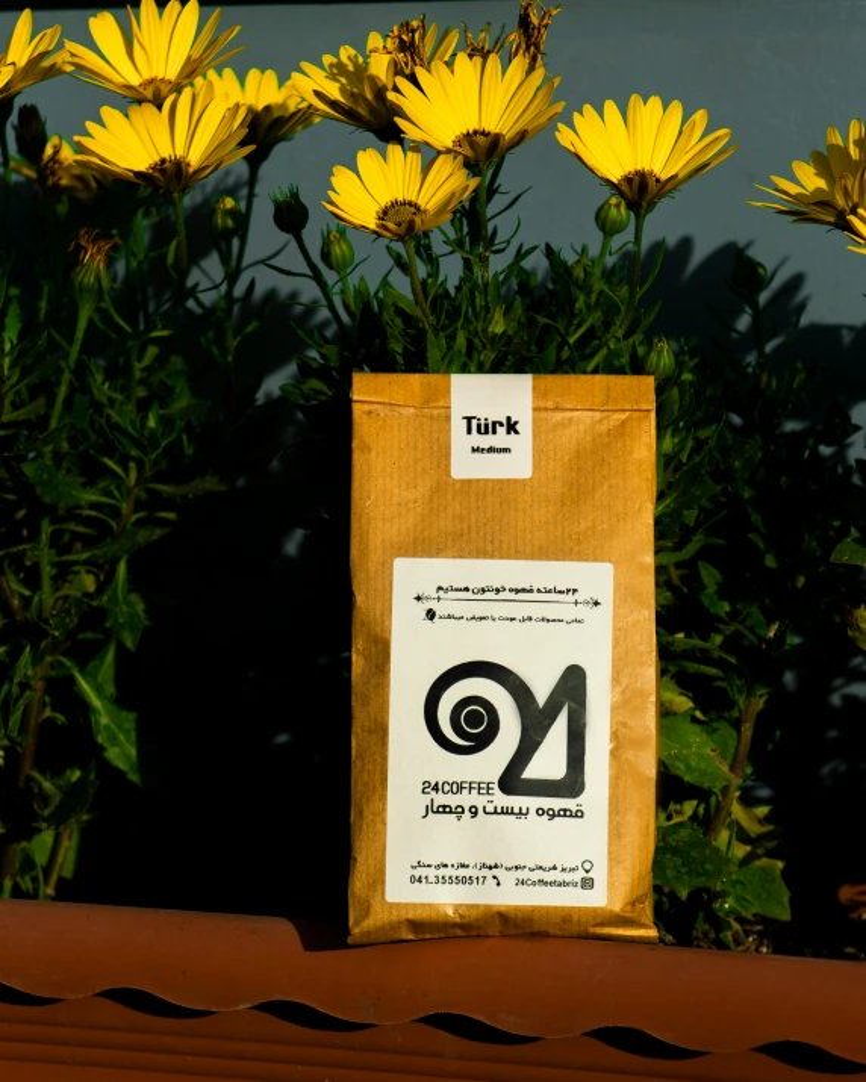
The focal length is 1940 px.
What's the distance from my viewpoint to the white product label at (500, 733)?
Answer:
Roughly 23.9 inches
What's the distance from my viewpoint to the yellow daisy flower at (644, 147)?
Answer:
Roughly 25.6 inches
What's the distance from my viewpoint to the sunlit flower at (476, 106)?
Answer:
Roughly 25.3 inches
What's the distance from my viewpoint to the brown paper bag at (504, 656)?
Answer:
Roughly 23.9 inches
